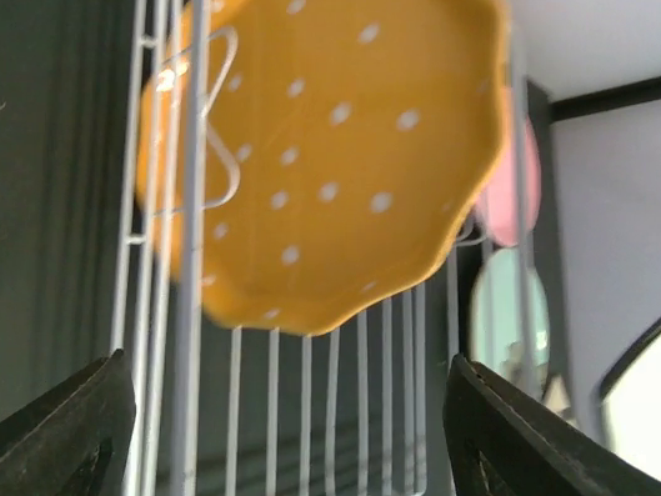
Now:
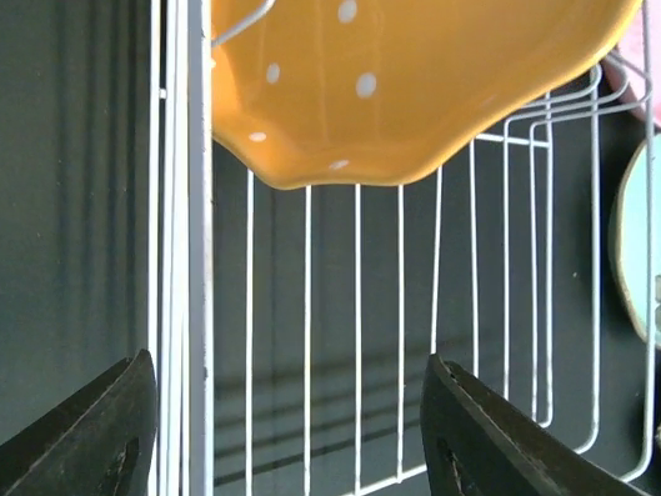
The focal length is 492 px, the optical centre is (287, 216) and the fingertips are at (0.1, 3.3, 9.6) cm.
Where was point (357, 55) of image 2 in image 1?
[285, 233]
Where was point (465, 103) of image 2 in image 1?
[355, 282]
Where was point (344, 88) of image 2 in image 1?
[274, 254]
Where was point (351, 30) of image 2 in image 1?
[280, 214]
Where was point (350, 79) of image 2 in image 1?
[279, 248]
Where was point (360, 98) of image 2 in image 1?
[286, 263]
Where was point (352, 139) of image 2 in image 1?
[277, 295]
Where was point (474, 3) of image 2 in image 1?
[361, 217]
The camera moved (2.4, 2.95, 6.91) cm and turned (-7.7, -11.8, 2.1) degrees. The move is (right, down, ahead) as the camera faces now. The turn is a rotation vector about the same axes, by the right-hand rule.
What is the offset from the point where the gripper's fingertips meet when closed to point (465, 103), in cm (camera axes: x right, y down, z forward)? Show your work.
In image 1: (355, 282)
Lens distortion: small
With the camera's turn undone = (355, 282) rotated by (7.7, 11.8, -2.1) degrees = (463, 212)
Parallax in y = 212 − 103 = 109 px
Pixels from centre = 212 − 216 = -4 px
Depth = (focal length × move down − pixels from centre × move ahead) / parallax = (492 × 2.95 − (-4) × 6.91) / 109 = (1451.4 − (-27.64)) / 109 = 1479.04 / 109 = 13.6 cm
Right of the camera = (x − centre x) × depth / focal length = (465 − 287) × 13.6 / 492 = 4.9 cm
Down from the camera = (y − centre y) × depth / focal length = (103 − 216) × 13.6 / 492 = -3.1 cm
From the fingertips = (right, down, depth) − fingertips = (4.9, -3.1, 13.6) − (0.1, 3.3, 9.6) = (4.8, -6.4, 4.0) cm
Would the fingertips close on that exact spot? no
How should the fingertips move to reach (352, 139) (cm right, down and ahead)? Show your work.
In image 1: (277, 295)
Lens distortion: small
With the camera's turn undone = (277, 295) rotated by (7.7, 11.8, -2.1) degrees = (381, 227)
Parallax in y = 227 − 139 = 88 px
Pixels from centre = 227 − 216 = 11 px
Depth = (focal length × move down − pixels from centre × move ahead) / parallax = (492 × 2.95 − 11 × 6.91) / 88 = (1451.4 − 76.01) / 88 = 1375.39 / 88 = 15.6 cm
Right of the camera = (x − centre x) × depth / focal length = (352 − 287) × 15.6 / 492 = 2.1 cm
Down from the camera = (y − centre y) × depth / focal length = (139 − 216) × 15.6 / 492 = -2.4 cm
From the fingertips = (right, down, depth) − fingertips = (2.1, -2.4, 15.6) − (0.1, 3.3, 9.6) = (2.0, -5.7, 6.0) cm
Would the fingertips close on that exact spot? no
